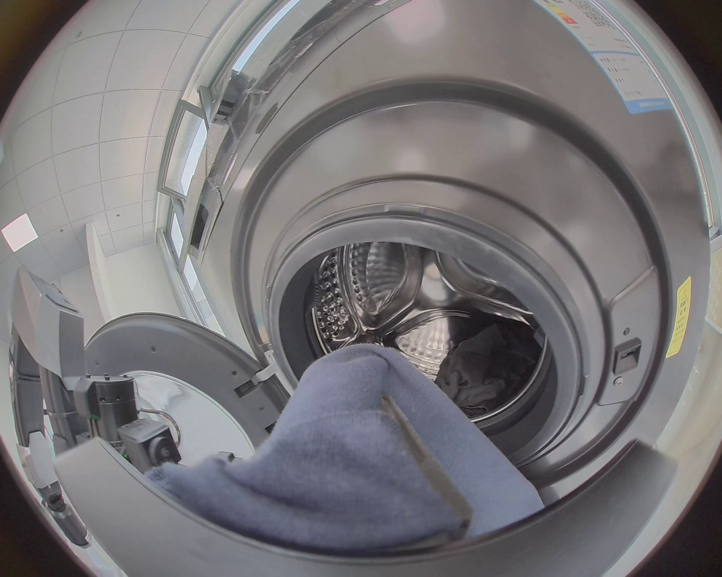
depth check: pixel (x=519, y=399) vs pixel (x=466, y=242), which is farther pixel (x=519, y=399)
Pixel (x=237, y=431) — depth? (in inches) 8.5 in
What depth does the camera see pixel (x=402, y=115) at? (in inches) 3.2 in
